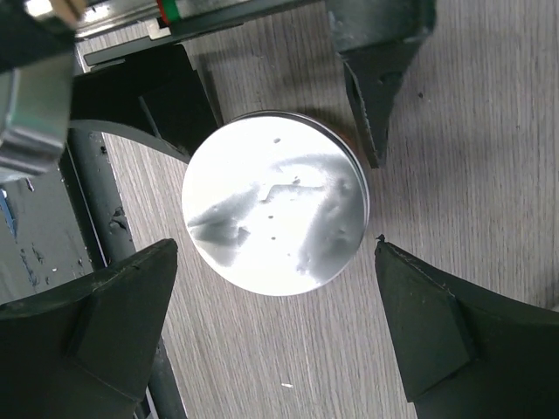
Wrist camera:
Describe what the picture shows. A round, shiny silver object sits on a grey wood-grain surface, with dark gripper parts around it and other dark and metallic items at the upper left.
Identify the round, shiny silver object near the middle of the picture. It looks like a metal lid or the flat top of a round metal container.
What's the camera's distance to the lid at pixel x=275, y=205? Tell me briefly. About 15 centimeters.
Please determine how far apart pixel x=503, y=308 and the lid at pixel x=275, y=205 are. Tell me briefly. 9 centimeters
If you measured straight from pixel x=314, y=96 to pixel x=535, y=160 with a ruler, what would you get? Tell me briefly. Best guess: 13 centimeters.
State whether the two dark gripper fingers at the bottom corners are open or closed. Open, with a gap between them.
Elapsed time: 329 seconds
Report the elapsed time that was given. 329 seconds
